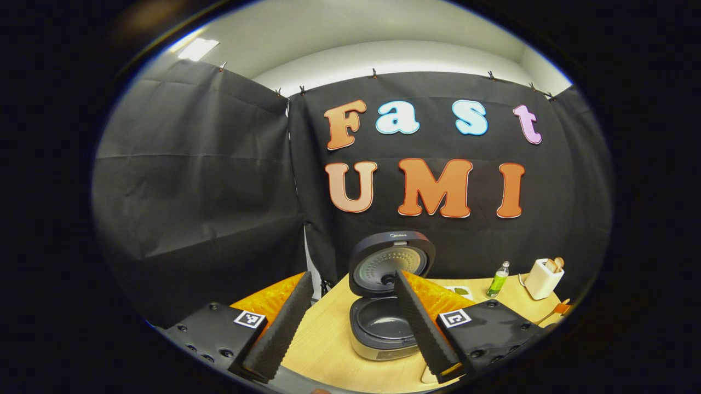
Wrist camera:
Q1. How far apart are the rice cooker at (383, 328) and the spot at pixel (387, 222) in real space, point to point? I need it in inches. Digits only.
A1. 24.2

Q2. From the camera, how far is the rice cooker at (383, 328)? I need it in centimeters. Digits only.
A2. 38.5

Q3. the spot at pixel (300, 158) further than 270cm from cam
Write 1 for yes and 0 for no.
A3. 0

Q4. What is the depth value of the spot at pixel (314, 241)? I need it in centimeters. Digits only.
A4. 117.5

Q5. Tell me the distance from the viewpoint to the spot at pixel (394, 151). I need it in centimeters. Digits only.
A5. 85.6

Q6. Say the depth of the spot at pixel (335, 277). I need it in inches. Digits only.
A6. 47.7

